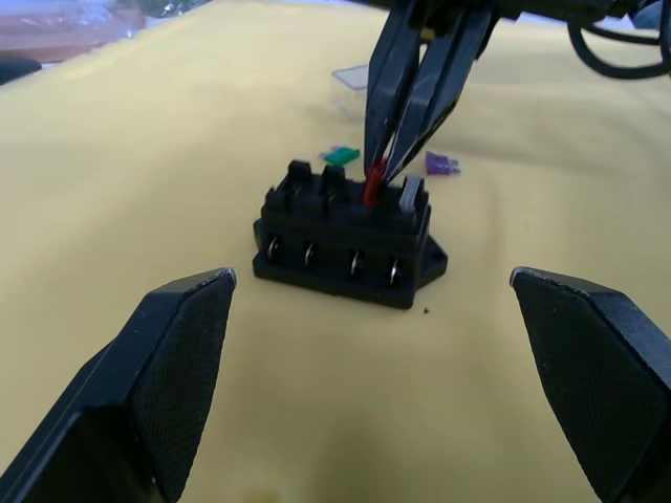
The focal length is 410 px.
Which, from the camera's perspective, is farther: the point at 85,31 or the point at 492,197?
the point at 85,31

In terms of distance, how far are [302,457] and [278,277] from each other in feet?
0.238

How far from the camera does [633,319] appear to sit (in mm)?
69

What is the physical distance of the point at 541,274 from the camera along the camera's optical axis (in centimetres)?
9.4

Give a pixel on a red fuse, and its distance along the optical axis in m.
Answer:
(372, 181), 0.152 m

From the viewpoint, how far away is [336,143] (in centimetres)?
25.5

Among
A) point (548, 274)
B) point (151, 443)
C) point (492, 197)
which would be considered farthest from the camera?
point (492, 197)

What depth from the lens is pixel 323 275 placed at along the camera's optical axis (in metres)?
0.159

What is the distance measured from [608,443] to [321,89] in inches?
11.89

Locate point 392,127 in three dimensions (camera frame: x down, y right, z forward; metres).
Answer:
(-0.044, 0.021, 0.150)

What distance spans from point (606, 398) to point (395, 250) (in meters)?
0.086

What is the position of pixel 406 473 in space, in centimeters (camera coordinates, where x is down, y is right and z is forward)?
(5.9, 1.9, 10.8)

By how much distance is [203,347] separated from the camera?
0.082 m

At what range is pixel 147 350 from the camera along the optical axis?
63mm

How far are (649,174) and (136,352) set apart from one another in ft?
0.845

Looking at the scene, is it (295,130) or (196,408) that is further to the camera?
(295,130)

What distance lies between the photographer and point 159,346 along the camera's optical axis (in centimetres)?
6.4

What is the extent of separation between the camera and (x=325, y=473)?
109 millimetres
